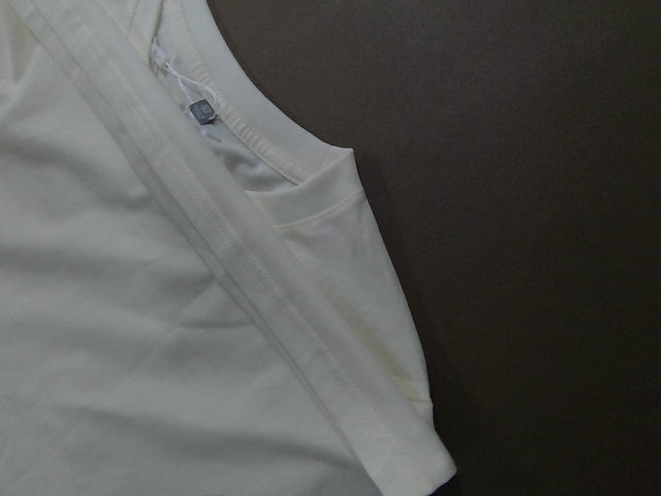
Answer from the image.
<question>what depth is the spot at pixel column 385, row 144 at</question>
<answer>10 in, roughly.</answer>
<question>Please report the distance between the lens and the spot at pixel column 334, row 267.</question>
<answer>10 in.</answer>
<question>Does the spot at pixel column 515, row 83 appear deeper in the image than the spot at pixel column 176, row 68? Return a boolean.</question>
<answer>False</answer>
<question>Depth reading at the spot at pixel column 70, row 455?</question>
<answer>The depth is 12 in.</answer>
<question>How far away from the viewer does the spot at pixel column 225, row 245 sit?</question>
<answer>About 10 in from the camera.</answer>
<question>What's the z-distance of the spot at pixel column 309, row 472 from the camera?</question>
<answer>The camera is 10 in from the spot at pixel column 309, row 472.</answer>
